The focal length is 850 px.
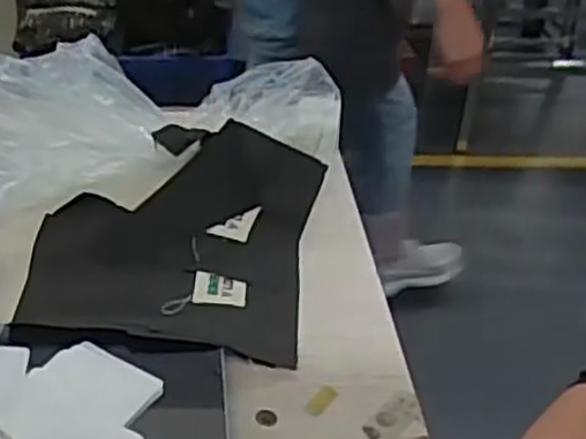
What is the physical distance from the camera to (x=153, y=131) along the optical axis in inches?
24.92

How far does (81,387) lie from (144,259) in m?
0.15

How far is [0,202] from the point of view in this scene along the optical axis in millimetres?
559

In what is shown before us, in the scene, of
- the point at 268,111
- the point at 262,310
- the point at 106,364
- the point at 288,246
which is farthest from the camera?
the point at 268,111

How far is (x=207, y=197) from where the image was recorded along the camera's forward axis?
636mm

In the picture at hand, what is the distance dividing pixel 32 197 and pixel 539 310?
68.83 inches

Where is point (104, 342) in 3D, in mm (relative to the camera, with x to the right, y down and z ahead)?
(-112, 74, 491)

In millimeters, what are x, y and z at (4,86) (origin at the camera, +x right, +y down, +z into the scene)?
(-211, -97, 601)

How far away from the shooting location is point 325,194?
0.68 meters

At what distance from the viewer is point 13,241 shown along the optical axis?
579 millimetres

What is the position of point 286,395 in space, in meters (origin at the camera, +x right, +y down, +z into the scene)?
(-0.005, 0.104, 0.496)

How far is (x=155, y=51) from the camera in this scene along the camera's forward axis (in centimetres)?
241.7

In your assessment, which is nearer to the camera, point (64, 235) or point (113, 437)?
point (113, 437)

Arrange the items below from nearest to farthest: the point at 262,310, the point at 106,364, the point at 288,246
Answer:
1. the point at 106,364
2. the point at 262,310
3. the point at 288,246

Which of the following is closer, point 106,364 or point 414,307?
point 106,364

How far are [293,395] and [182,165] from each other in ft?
0.70

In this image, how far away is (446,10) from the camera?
1313 mm

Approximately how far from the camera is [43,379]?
0.46 meters

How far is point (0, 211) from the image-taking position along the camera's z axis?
564 millimetres

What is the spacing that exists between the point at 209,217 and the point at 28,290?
15.5cm

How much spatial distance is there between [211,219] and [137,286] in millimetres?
92

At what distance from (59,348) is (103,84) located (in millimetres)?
221

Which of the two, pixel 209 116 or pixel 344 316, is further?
pixel 209 116
